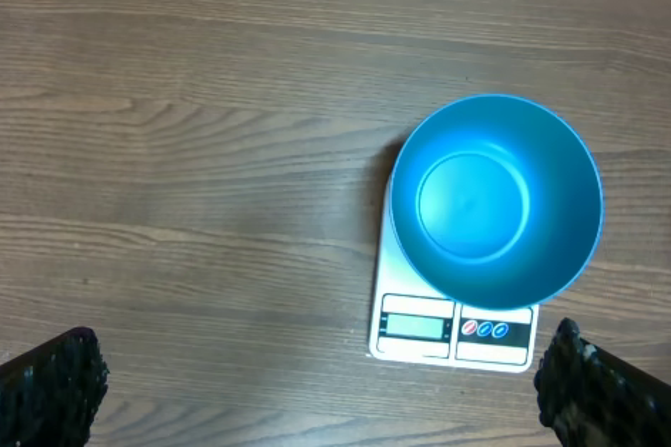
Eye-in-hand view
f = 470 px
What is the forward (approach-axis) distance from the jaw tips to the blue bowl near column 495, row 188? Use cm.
30.6

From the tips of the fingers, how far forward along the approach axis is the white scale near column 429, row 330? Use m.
0.255

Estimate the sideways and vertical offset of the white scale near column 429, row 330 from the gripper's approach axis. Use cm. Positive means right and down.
(+9.1, +23.0)

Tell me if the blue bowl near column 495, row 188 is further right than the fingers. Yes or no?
yes

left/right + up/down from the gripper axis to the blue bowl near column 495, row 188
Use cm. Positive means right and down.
(+14.8, +10.9)

